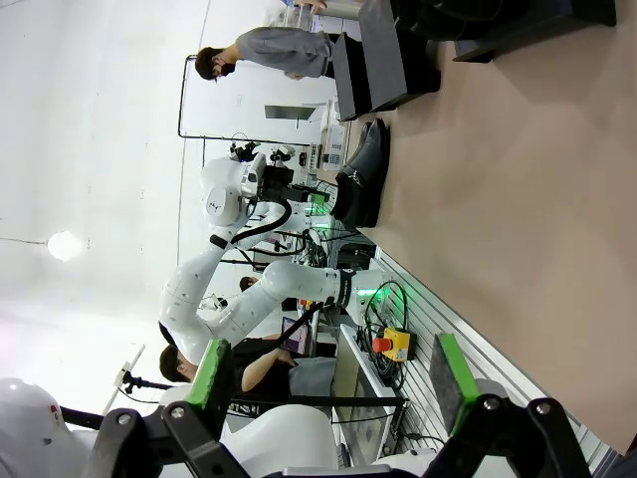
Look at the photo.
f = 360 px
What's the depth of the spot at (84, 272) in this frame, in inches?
166.6 inches
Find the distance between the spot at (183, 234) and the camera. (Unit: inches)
178.1 inches
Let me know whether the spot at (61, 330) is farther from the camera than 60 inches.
yep
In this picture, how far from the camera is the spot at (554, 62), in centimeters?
28.9 centimeters
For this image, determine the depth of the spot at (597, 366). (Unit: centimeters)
22.4 centimeters
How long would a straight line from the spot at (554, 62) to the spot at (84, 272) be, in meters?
5.298 meters
